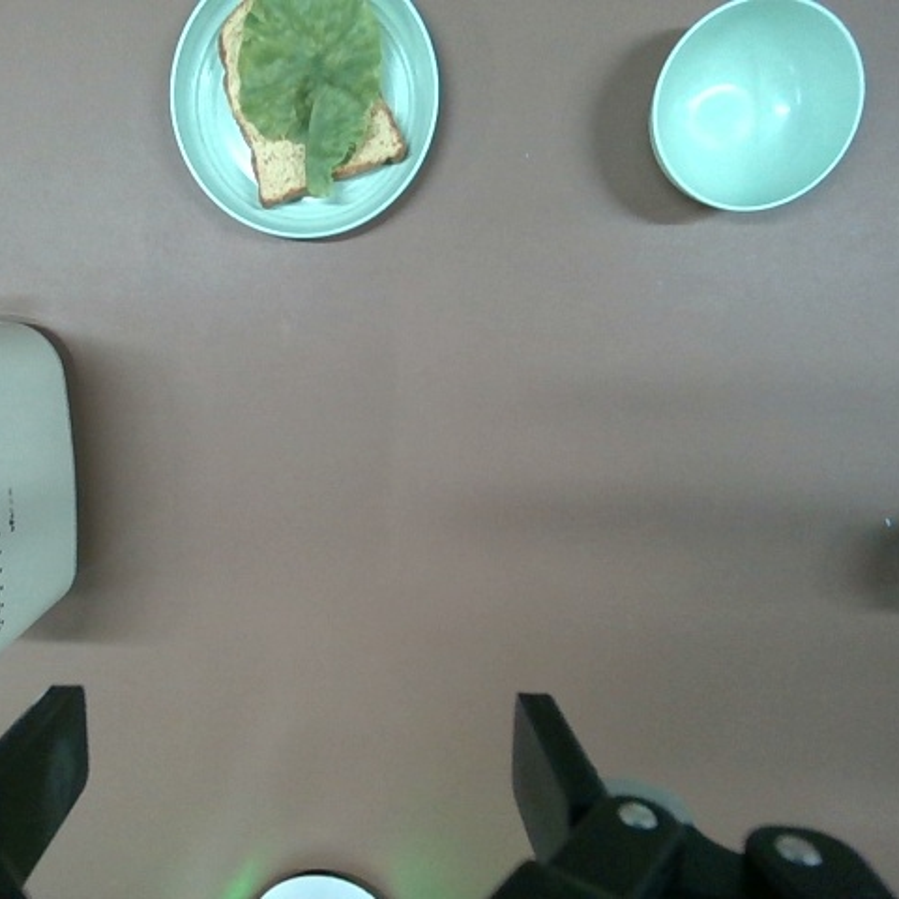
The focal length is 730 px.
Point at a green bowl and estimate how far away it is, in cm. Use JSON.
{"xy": [759, 98], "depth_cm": 51.8}
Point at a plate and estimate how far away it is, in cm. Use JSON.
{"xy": [210, 139], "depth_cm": 55.3}
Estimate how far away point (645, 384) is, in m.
0.580
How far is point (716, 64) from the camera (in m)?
0.511
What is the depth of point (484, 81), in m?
0.541
